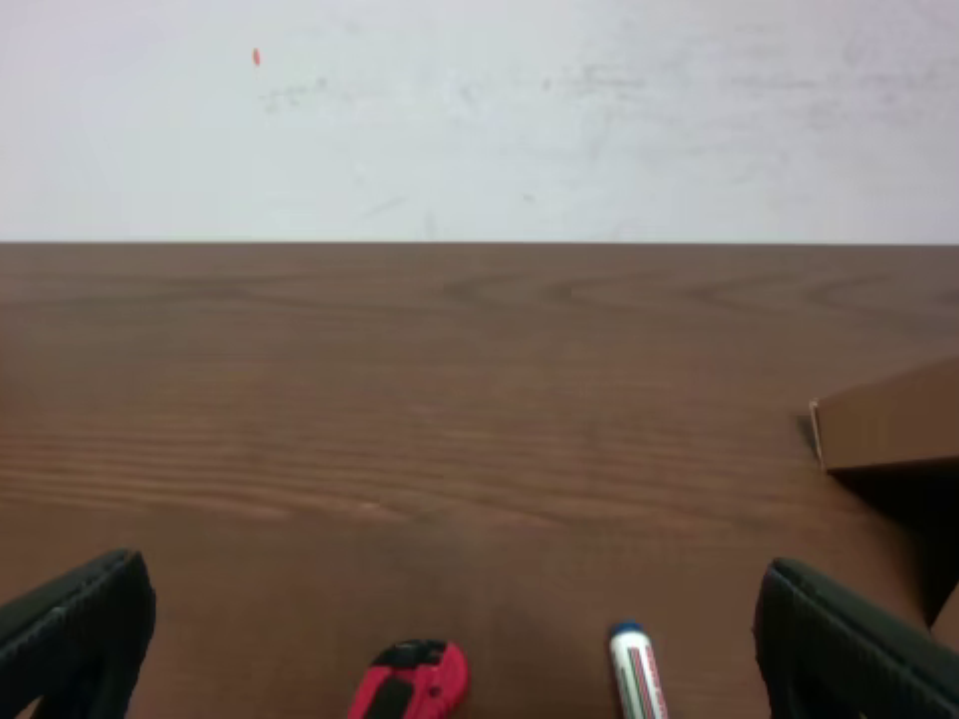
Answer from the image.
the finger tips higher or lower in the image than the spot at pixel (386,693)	Higher.
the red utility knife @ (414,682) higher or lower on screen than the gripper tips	Lower.
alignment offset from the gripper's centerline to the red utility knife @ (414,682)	Left: 12 mm, down: 143 mm.
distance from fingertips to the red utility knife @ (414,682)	171 mm.
